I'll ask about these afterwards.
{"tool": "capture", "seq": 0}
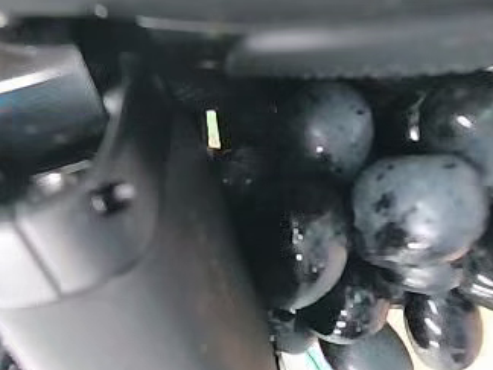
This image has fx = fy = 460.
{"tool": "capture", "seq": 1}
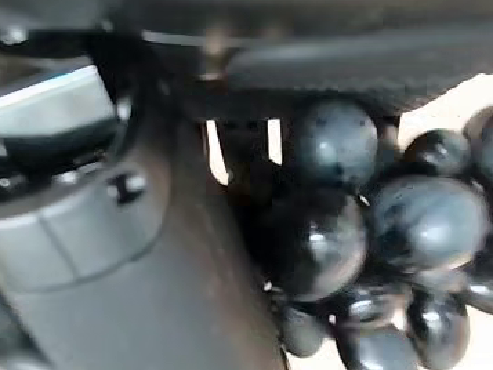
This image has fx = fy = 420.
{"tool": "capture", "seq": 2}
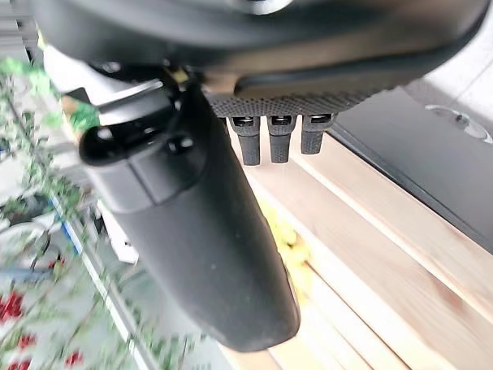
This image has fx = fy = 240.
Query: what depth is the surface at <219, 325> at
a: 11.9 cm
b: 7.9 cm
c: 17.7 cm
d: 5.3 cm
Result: b
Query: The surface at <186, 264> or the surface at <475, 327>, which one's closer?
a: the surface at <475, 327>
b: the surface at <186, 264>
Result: b
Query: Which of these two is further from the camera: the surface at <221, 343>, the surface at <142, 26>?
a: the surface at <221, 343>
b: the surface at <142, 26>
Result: a
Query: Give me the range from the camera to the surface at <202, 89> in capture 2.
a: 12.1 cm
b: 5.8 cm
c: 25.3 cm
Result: b
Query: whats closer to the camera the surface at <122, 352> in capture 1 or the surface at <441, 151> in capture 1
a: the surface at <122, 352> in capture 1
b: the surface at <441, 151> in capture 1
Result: a
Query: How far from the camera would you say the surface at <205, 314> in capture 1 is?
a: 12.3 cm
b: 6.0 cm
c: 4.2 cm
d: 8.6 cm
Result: b
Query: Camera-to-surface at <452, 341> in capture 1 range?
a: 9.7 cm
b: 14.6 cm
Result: a
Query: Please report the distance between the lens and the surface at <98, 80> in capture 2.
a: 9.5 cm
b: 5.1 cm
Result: b
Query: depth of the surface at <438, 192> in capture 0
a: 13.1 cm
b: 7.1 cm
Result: b
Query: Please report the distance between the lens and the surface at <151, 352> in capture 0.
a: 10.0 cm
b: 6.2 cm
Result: b
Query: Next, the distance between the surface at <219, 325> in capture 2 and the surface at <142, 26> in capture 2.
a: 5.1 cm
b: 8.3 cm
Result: b
